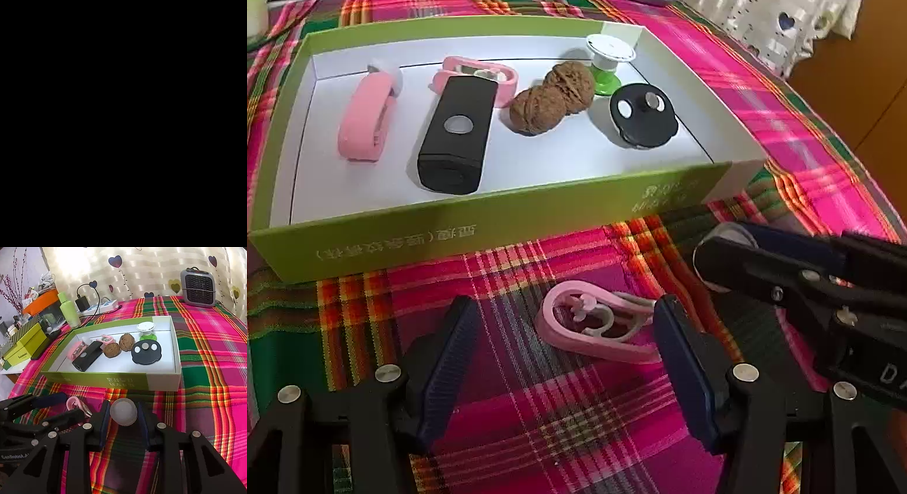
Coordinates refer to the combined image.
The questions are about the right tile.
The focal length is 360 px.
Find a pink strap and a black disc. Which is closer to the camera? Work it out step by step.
Pink strap: pixel (365, 116), depth: about 14.0 cm
Black disc: pixel (644, 116), depth: about 19.9 cm
Comparison: 14.0 < 19.9
Closer: pink strap
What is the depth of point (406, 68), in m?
0.201
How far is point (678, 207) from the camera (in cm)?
17.9
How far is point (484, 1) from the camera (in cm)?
30.2
